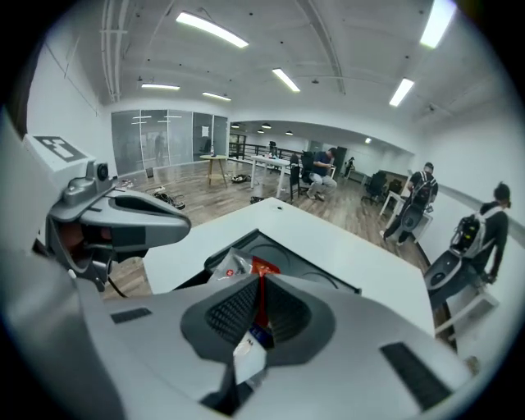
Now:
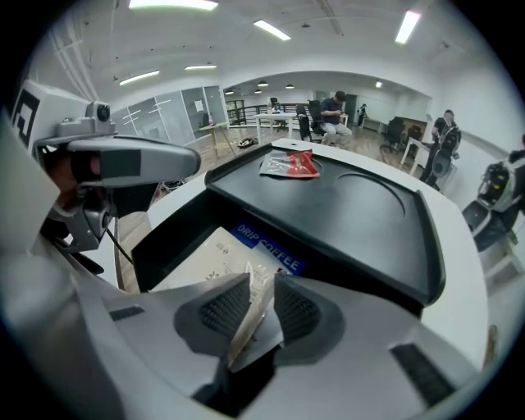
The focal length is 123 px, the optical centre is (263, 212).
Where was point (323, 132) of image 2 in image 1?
[311, 181]
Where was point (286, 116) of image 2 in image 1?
[280, 163]
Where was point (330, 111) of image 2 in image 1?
[321, 162]
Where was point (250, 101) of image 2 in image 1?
[252, 138]
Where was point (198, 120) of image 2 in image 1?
[201, 144]
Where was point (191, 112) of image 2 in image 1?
[196, 134]
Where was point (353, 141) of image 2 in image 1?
[337, 192]
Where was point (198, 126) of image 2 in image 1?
[199, 150]
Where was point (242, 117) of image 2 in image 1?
[241, 152]
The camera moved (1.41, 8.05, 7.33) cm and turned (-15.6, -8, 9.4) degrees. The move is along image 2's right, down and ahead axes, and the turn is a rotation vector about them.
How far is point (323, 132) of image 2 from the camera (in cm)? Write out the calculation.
Same point in image 1: (311, 181)
Lens distortion: too large to triangulate
Estimated depth ~ 223.1 cm
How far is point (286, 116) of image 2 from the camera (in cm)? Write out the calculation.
Same point in image 1: (280, 163)
Lens distortion: too large to triangulate
Estimated depth ~ 183.0 cm
